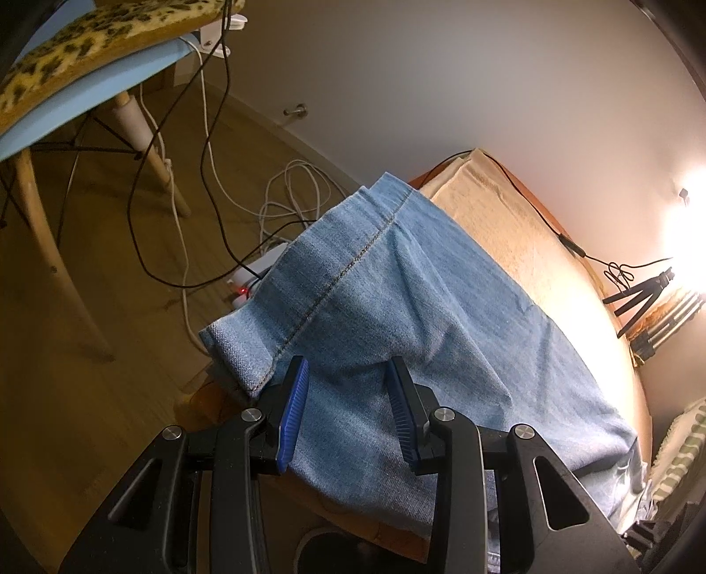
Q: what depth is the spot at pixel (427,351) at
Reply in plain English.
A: I'd estimate 127 mm.
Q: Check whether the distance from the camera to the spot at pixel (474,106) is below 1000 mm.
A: Yes.
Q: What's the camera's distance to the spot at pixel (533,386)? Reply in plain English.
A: Roughly 170 mm from the viewpoint.
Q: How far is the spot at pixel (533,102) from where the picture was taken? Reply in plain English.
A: It's about 359 mm away.
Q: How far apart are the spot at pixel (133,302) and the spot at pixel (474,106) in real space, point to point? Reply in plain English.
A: Looks like 811 mm.
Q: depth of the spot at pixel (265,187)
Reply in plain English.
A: Its depth is about 664 mm.
